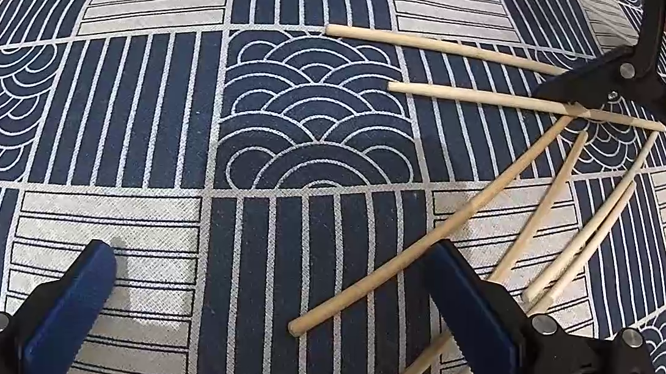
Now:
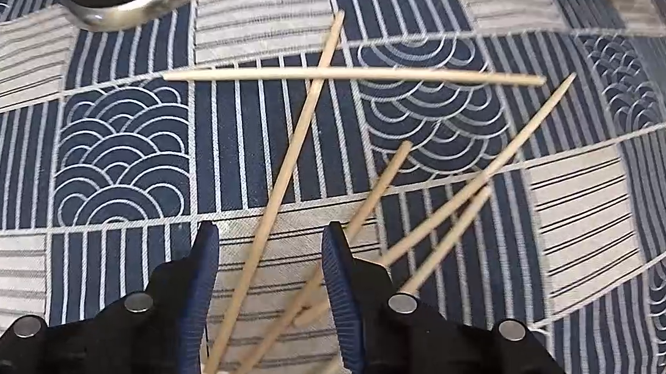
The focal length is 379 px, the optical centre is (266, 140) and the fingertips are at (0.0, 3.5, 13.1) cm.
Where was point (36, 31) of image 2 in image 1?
out of view
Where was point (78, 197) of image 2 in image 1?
[261, 151]
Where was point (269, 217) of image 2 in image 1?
[492, 192]
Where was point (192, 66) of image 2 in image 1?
[396, 31]
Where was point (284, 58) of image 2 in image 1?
[480, 45]
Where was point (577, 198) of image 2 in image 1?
out of view
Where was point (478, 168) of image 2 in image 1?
[626, 167]
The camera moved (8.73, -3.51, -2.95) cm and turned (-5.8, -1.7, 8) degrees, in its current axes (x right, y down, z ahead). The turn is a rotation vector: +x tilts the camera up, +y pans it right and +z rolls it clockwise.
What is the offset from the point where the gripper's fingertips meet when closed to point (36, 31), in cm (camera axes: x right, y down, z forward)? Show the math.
Match in image 1: out of view, so can't triangulate
Depth ≈ 20.1 cm
Right of the camera ≈ -14.6 cm
Down from the camera ≈ -6.9 cm
Offset = (right, down, depth) - fingertips = (-14.6, -6.9, 20.1) - (0.0, 3.5, 13.1) = (-14.6, -10.4, 7.0) cm
Would the fingertips close on that exact spot? no
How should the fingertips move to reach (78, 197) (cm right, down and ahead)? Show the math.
Match in image 1: (261, 151)
Lens distortion: too large to triangulate
Depth ≈ 15.6 cm
Right of the camera ≈ -8.6 cm
Down from the camera ≈ 2.6 cm
Offset = (right, down, depth) - fingertips = (-8.6, 2.6, 15.6) - (0.0, 3.5, 13.1) = (-8.6, -0.9, 2.5) cm
Would the fingertips close on that exact spot? no
